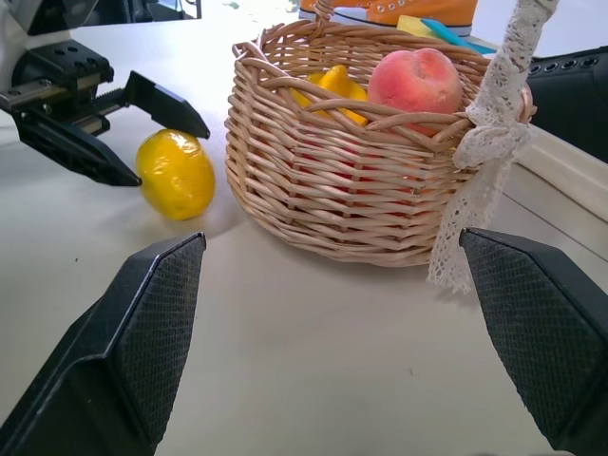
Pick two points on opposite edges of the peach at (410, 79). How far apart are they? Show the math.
Real size: about 6.3 cm
Edge pixels: (370, 77), (459, 82)
Apparent size = sqrt((459 - 370)^2 + (82 - 77)^2) = 89 px
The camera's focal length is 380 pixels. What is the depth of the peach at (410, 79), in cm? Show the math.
Depth = focal length * real size / apparent size = 380 * 6.3 / 89 = 26.9 cm
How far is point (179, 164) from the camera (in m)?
0.25
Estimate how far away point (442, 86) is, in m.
0.26
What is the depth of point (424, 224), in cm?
21.6
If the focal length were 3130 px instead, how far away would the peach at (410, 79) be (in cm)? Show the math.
Depth = focal length * real size / apparent size = 3130 * 6.3 / 89 = 221.6 cm
